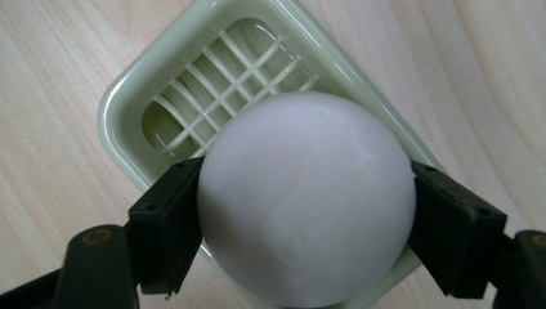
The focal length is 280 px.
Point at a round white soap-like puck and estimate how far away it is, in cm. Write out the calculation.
Pixel: (305, 197)
Edges: (198, 200), (414, 200)
Size in pixels = 414 - 198 = 216 px
Physical size ≈ 5.8 cm
Distance = focal length · physical size / size in pixels = 280 · 5.8 / 216 = 7.5 cm
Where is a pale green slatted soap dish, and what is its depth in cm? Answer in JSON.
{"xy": [244, 50], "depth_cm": 11.5}
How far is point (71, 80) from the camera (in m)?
0.13
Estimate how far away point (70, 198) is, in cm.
13.5
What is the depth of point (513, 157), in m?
0.12
